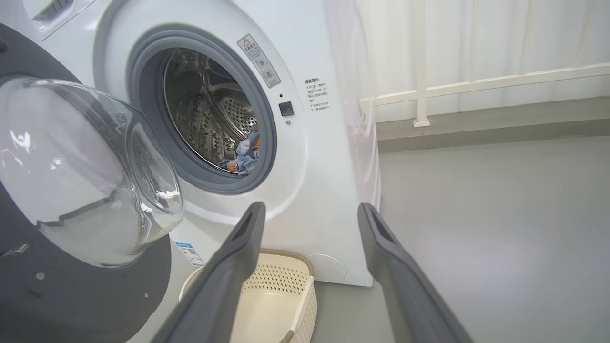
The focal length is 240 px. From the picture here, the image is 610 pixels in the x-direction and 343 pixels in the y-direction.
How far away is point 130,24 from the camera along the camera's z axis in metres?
0.40

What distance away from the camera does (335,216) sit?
0.47 meters

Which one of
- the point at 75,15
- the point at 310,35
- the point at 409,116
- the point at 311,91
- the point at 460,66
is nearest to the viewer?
the point at 310,35

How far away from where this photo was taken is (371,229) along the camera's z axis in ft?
0.29

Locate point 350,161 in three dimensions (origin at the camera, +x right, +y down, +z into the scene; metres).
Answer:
(0.081, -0.049, 0.393)

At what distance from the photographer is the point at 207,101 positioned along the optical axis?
826 millimetres

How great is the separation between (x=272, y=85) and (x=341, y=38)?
12.5 centimetres

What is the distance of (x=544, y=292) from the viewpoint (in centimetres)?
46.6

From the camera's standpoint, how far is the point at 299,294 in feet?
2.02

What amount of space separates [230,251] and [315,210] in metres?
0.40

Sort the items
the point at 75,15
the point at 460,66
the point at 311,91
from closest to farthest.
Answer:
the point at 311,91 < the point at 75,15 < the point at 460,66

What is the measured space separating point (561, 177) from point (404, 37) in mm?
822

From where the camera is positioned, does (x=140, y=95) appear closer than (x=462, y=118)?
Yes

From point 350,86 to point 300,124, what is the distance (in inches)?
4.26

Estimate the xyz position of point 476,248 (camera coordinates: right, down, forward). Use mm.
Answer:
(461, 156, 603)

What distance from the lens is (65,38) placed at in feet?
1.41

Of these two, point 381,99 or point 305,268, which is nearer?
point 305,268

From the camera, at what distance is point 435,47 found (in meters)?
1.02

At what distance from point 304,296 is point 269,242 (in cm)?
17.6

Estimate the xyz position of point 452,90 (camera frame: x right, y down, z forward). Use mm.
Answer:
(701, -467, 1070)

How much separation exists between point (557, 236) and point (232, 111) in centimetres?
103.6

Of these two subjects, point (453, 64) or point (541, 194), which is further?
point (453, 64)

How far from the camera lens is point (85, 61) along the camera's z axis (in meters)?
0.45
